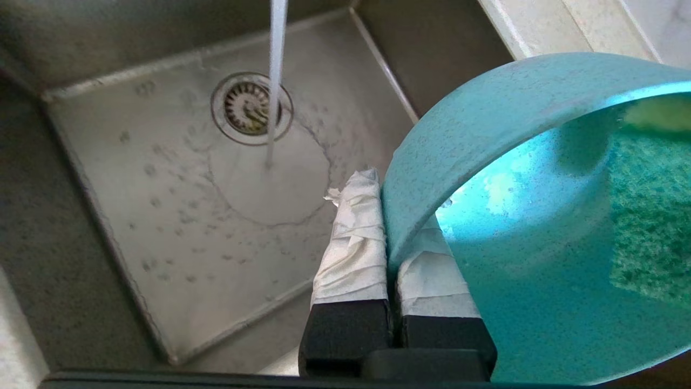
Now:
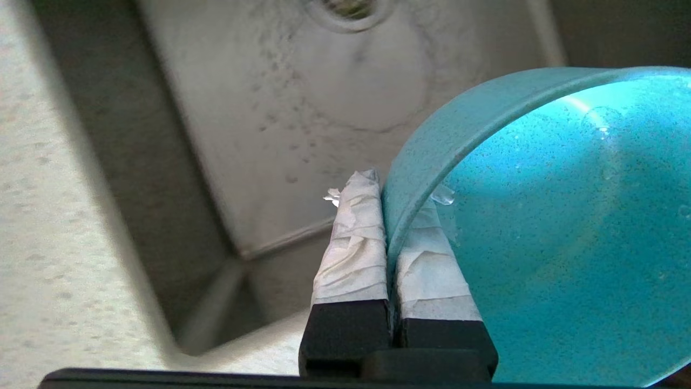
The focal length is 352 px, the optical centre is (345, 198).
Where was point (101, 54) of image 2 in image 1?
[22, 199]
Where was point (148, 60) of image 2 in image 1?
[71, 192]
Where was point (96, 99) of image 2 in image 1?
[16, 239]
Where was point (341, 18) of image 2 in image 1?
[250, 134]
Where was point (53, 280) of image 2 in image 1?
out of view
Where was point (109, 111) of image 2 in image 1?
[29, 247]
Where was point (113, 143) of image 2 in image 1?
[32, 276]
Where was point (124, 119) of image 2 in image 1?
[44, 251]
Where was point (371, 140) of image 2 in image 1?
[287, 232]
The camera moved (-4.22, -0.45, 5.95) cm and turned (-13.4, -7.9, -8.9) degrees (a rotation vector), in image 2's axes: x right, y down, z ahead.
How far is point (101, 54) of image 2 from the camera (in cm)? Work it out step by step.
Same point in image 1: (22, 199)
Lens distortion: small
With the camera's turn undone = (22, 199) rotated by (13.4, 7.9, 8.9) degrees = (100, 76)
Parallax in y = 76 - 54 = 22 px
Pixels from centre = 76 - 198 = -122 px
Depth = (focal length * move down - pixels from centre * move ahead) / parallax = (352 * (-0.45) - (-122) * 5.95) / 22 = (-158.4 - (-725.9)) / 22 = 567.5 / 22 = 25.8 cm
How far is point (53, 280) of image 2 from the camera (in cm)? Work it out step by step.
Same point in image 1: out of view, so can't triangulate
Estimated depth: about 18.6 cm
